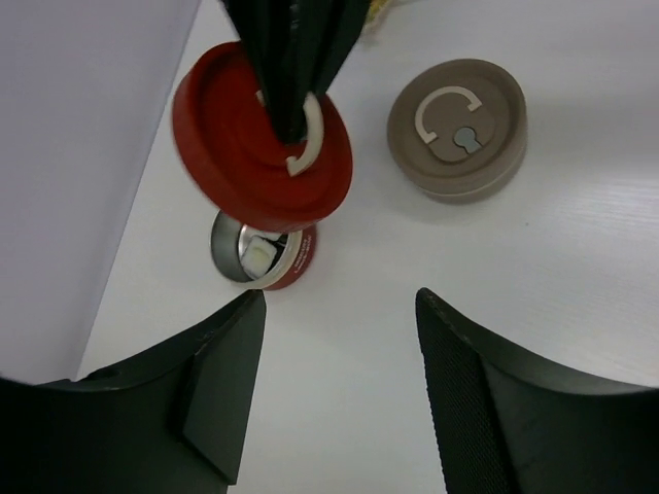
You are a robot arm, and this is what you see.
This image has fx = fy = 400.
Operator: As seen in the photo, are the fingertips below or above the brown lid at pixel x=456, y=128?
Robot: Below
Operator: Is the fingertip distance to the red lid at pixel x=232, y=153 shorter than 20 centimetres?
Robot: Yes
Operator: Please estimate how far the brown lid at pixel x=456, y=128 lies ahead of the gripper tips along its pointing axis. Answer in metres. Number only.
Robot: 0.210
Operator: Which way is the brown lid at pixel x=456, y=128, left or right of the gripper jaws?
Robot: right
